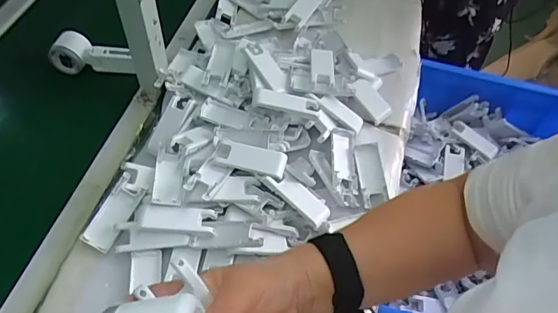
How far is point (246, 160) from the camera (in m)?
0.660
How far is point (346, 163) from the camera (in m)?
0.709
